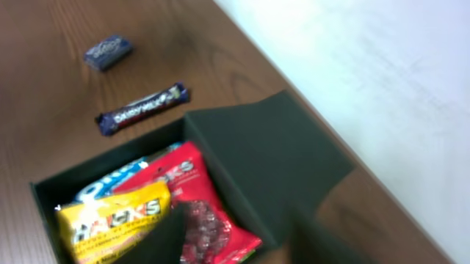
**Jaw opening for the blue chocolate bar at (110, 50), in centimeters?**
roughly 4.4 centimeters

